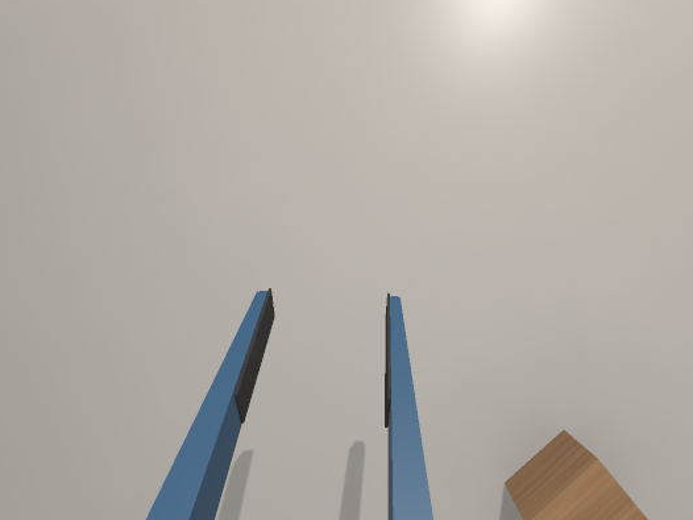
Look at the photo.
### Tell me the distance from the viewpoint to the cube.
0.105 m

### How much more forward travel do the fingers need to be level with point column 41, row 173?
0.066 m

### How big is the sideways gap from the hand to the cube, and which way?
0.061 m right

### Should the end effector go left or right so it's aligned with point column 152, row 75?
Left

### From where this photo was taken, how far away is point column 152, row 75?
0.169 m

